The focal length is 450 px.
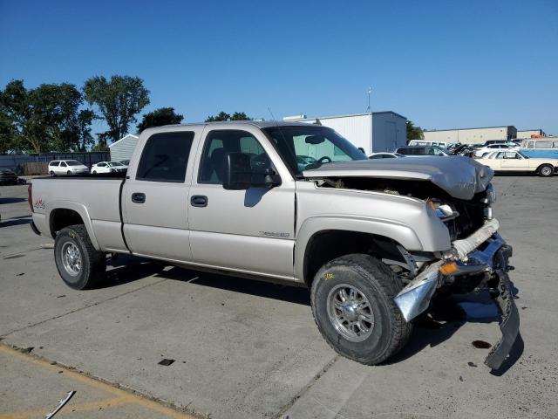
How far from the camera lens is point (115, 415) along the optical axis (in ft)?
10.1

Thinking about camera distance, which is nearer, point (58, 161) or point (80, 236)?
point (80, 236)

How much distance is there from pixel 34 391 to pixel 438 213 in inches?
132

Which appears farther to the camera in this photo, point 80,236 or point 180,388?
point 80,236

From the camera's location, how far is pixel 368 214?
11.3ft

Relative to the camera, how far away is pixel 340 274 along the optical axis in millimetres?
3627

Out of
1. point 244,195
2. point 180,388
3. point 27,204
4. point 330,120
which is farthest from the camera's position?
point 330,120

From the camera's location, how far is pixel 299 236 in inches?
152

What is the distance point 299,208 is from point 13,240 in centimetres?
870

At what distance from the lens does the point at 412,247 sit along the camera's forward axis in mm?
3260

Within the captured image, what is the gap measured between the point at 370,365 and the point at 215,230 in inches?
74.4

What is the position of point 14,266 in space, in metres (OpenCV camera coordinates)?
(-4.38, 0.94, 7.45)

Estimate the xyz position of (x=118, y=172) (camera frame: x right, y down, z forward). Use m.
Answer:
(-2.25, -0.52, 6.29)

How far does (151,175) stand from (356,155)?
90.8 inches

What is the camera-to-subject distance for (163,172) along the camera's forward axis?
4965 mm

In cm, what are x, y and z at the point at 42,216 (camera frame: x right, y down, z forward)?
(-321, 10, 612)

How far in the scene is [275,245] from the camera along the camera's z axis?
402cm

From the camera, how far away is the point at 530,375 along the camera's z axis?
3.38 m

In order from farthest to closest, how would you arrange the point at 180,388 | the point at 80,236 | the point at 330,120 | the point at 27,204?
1. the point at 330,120
2. the point at 27,204
3. the point at 80,236
4. the point at 180,388

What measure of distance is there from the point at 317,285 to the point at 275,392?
0.94 m

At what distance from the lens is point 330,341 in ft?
12.5

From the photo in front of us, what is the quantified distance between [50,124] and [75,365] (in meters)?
73.9

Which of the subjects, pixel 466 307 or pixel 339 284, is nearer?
pixel 339 284
